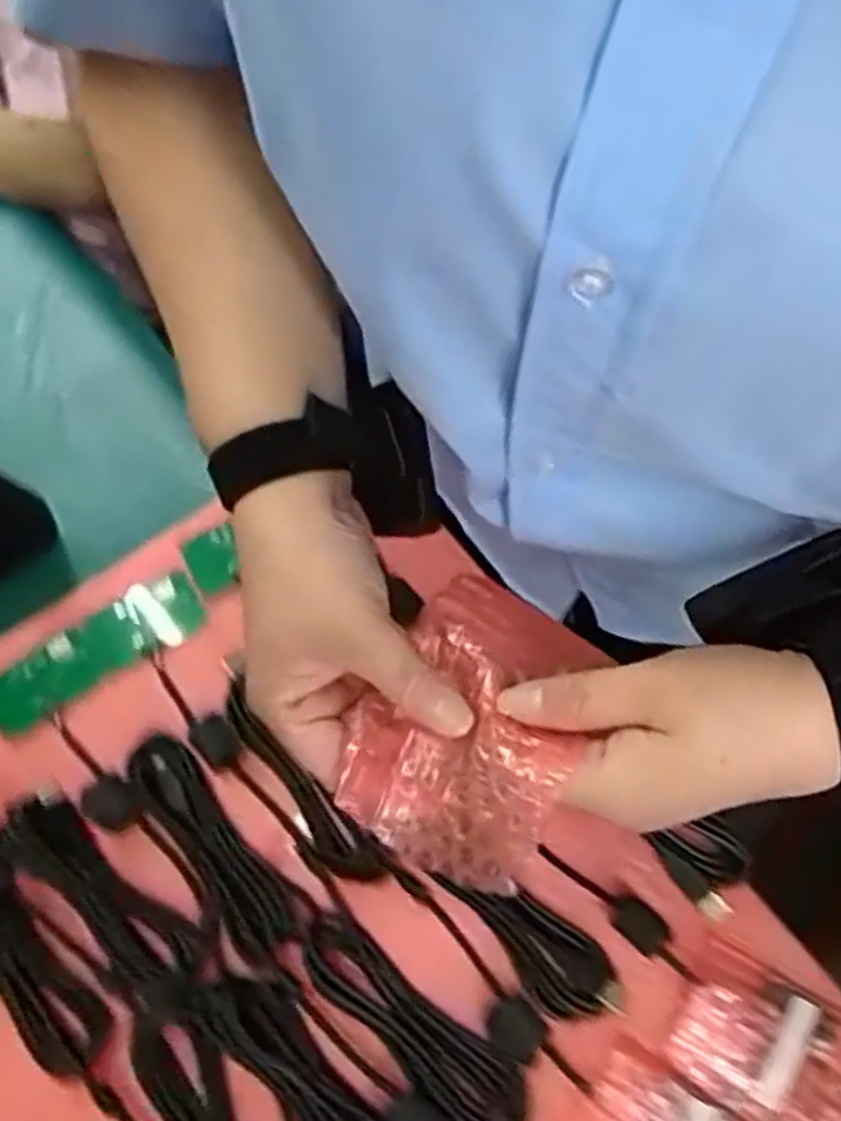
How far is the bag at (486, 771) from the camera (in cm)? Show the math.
Edges: (547, 616), (395, 852)
Real span ≈ 10.8 cm
Span in the image = √((547 - 395)² + (852 - 616)²) = 281 px
Focal length ≈ 840 px
Distance from the camera = focal length · real span / span in the image = 840 · 10.8 / 281 = 32.3 cm
